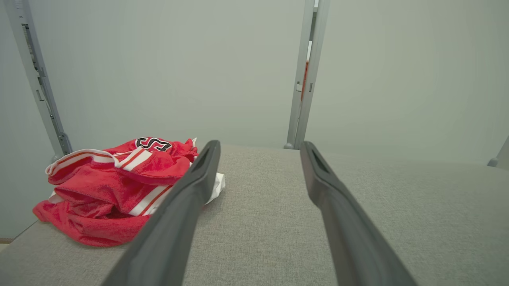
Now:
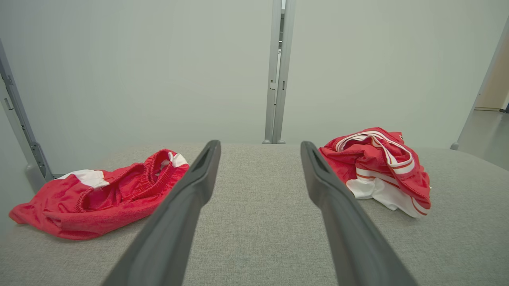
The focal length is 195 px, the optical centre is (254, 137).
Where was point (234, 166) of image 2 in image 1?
[260, 174]
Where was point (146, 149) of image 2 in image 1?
hidden
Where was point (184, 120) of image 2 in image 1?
[206, 119]
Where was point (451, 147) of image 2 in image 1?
[489, 164]
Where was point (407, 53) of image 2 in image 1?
[449, 58]
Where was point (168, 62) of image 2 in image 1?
[193, 60]
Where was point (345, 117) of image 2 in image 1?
[374, 124]
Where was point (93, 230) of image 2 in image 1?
[115, 238]
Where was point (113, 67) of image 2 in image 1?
[140, 63]
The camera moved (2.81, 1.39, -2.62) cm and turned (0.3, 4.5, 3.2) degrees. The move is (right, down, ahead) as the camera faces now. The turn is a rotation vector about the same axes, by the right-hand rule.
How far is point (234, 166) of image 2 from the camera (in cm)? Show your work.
Match in image 1: (260, 174)
Lens distortion: small
Corrected for the turn = (260, 174) rotated by (-0.3, -4.5, -3.2) degrees = (247, 175)
Shift in x = 247 - 234 = 13 px
Pixels from centre = 247 - 254 = -7 px
Depth = (focal length · move right - pixels from centre · move ahead) / shift = (195 · 2.81 - (-7) · (-2.62)) / 13 = (547.95 - 18.34) / 13 = 529.61 / 13 = 40.7 cm
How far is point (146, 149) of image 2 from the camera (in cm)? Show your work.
Match in image 1: hidden, so can't triangulate
Depth by eye ≈ 50.4 cm
